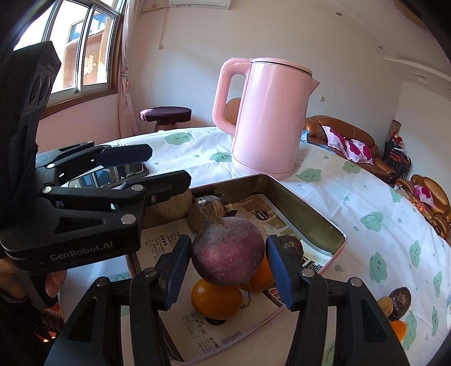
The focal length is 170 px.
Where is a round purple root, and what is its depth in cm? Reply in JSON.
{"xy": [228, 250], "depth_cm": 9.2}
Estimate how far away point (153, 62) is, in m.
1.599
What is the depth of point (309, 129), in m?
2.096
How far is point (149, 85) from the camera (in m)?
1.783
